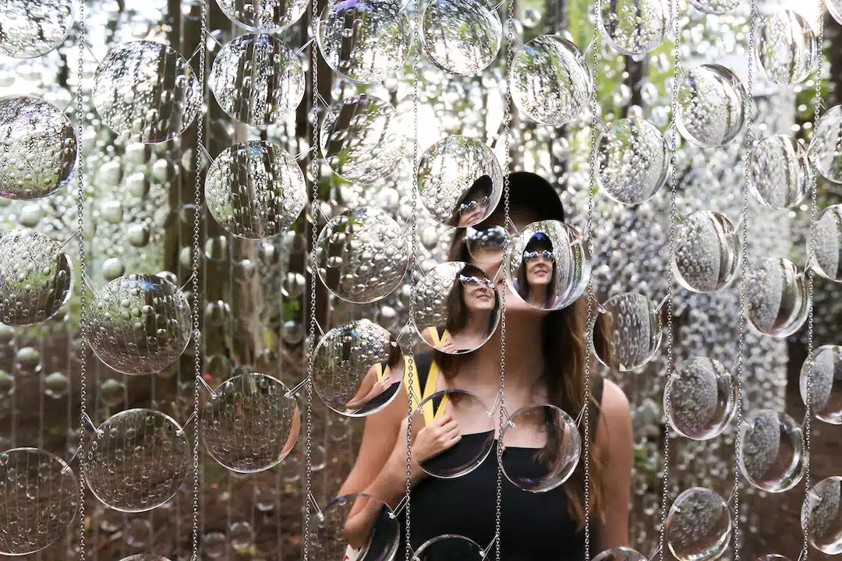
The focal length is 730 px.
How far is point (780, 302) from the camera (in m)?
0.80
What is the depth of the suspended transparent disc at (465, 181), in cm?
66.5
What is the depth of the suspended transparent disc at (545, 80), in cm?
68.4
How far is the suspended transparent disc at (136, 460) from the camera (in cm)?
60.9
